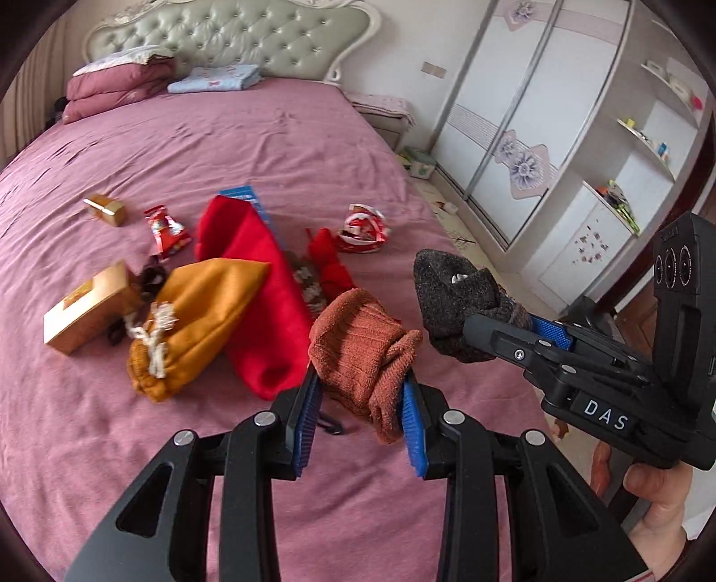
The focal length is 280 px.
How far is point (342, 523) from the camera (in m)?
0.15
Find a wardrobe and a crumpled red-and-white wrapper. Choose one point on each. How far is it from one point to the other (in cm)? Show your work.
Wardrobe: at (537, 134), depth ≈ 107.4 cm
Crumpled red-and-white wrapper: at (364, 227), depth ≈ 36.2 cm
Gap across the image ≈ 126.4 cm
Depth gap = 107.4 - 36.2 = 71.2 cm
Total distance = √(gap across the image² + depth gap²) = √(126.4² + 71.2²) = 145.1 cm
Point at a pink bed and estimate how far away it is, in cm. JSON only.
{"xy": [224, 134], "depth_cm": 53.5}
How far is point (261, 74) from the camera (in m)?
1.21
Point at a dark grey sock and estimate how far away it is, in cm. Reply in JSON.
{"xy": [452, 291], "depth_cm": 14.7}
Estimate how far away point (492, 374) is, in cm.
28.7
